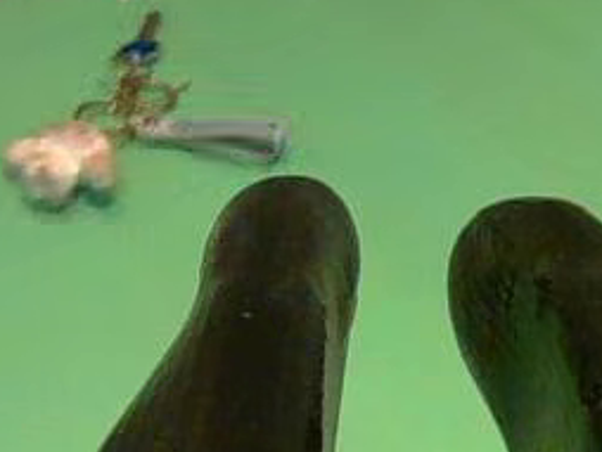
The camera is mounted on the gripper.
For a two-finger grasp, how wide is the pale fob at (55, 162)? Reply in plain English. Answer: Maybe 1.5 inches.
